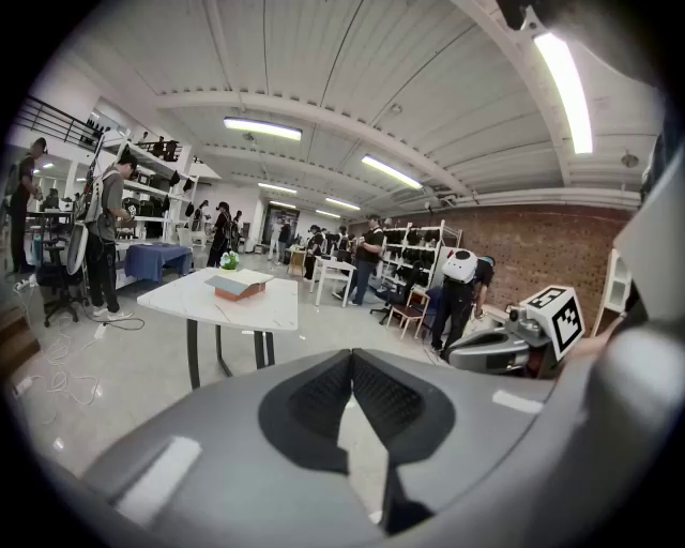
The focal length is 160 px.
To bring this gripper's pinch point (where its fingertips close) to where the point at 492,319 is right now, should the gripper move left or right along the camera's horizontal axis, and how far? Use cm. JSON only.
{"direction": "right", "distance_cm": 216.7}

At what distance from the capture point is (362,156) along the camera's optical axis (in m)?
2.790

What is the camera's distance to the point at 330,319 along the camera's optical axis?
2348mm

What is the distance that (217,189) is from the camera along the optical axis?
14.422 ft

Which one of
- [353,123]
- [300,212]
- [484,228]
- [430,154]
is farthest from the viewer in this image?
[300,212]

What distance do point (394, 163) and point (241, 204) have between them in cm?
502.3

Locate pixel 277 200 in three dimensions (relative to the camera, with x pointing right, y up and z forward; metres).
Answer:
(-2.353, 2.492, 5.057)

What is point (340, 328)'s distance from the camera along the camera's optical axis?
2.168 metres

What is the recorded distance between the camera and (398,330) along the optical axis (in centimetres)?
246.4

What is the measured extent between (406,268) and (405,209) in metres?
2.112

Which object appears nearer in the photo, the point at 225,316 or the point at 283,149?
the point at 225,316

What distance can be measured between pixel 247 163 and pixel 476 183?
219.79 inches

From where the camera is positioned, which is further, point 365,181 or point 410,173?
point 365,181

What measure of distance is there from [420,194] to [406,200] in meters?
0.502

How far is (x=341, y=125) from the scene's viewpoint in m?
1.746

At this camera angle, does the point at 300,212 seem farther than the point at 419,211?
Yes

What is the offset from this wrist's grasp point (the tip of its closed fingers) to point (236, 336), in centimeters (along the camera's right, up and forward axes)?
(-112.3, -59.6, 128.0)

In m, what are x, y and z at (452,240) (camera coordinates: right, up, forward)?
(2.267, 0.695, 3.053)

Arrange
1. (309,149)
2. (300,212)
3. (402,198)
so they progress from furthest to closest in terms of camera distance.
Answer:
1. (300,212)
2. (402,198)
3. (309,149)

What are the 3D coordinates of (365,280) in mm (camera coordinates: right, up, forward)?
(396, -167, 3237)

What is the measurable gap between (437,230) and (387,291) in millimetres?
1550

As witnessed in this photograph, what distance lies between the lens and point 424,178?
2808 millimetres

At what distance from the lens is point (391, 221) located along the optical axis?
4.714 meters

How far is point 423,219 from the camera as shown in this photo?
13.041 ft

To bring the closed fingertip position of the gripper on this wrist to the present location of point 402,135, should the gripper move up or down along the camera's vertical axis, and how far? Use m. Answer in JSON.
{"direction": "up", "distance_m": 2.090}

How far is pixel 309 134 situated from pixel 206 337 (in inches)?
130.20

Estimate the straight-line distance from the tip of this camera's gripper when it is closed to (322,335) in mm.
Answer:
1941
